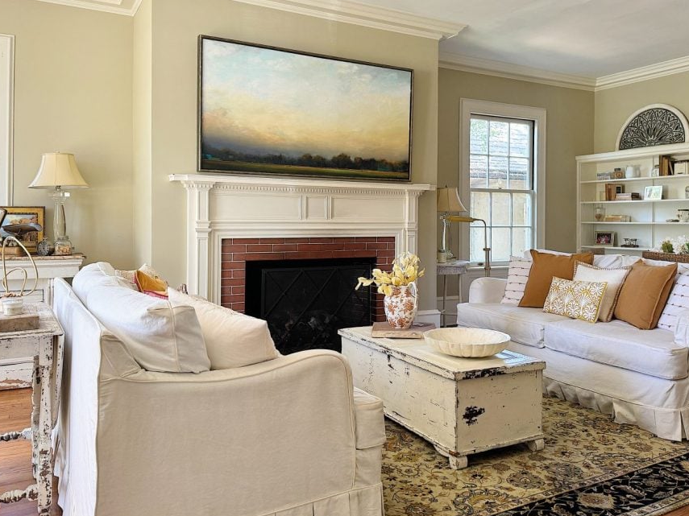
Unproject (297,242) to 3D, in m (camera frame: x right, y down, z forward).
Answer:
(-0.36, -0.12, 4.54)

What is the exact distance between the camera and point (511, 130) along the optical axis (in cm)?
652

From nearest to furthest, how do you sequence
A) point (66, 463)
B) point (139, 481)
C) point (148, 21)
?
point (139, 481)
point (66, 463)
point (148, 21)

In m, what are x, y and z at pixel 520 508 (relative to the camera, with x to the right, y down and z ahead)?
(0.68, 0.96, 2.27)

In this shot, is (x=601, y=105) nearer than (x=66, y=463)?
No

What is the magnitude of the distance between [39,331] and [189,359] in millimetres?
634

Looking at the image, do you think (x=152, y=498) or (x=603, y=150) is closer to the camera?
(x=152, y=498)

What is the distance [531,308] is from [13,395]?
3.49m

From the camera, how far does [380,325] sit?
3.42m

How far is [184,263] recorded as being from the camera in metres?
4.20

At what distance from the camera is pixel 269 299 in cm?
449

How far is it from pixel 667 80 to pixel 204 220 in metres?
5.15

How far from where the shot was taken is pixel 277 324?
4523 mm

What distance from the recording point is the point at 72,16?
14.4 ft

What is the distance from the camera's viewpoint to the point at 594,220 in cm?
691

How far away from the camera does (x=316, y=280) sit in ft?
15.3

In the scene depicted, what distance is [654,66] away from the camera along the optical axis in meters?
6.21

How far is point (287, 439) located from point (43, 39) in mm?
3838

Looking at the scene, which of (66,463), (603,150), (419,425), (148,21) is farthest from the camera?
(603,150)

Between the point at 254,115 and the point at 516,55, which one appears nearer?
the point at 254,115

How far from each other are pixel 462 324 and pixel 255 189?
72.1 inches

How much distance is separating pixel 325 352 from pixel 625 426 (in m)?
2.05

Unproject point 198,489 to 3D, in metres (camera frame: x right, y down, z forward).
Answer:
(-0.43, 0.69, 1.78)
